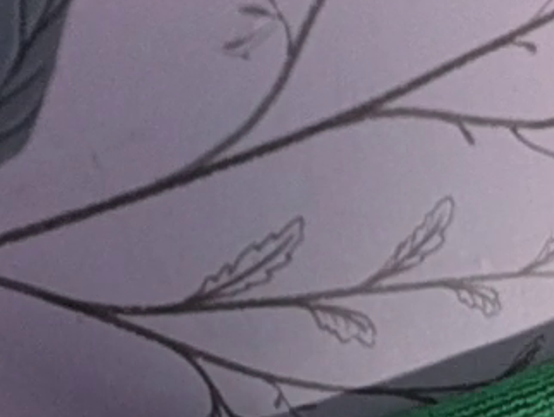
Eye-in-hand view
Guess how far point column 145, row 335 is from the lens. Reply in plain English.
Approximately 7.4 cm.

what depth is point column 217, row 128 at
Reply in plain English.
6.8 cm, roughly.

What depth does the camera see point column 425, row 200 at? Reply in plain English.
Point column 425, row 200 sits about 7.8 cm away.

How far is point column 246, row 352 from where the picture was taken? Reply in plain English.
It's 7.8 cm away.

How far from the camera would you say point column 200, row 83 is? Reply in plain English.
The depth is 6.6 cm.

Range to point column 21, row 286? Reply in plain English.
6.8 cm from the camera.

